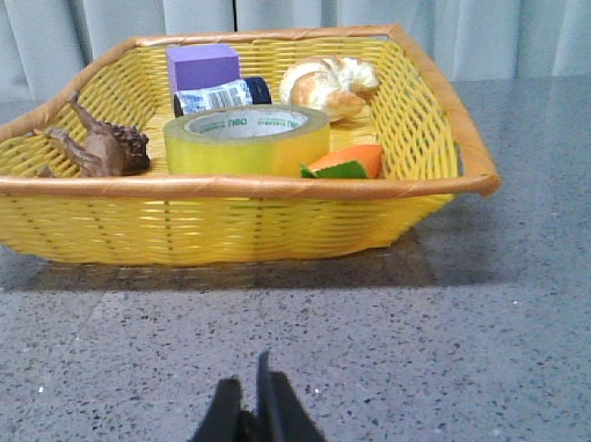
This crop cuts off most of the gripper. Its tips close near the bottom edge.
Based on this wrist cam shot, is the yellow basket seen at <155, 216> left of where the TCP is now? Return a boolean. True
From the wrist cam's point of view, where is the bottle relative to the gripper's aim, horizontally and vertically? Left by 4 mm, up by 38 mm
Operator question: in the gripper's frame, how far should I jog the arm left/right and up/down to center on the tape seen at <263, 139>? Right by 7 mm, up by 22 mm
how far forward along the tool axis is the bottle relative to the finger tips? About 406 mm
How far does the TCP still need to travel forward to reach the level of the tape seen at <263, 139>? About 246 mm
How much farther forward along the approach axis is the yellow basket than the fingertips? About 185 mm
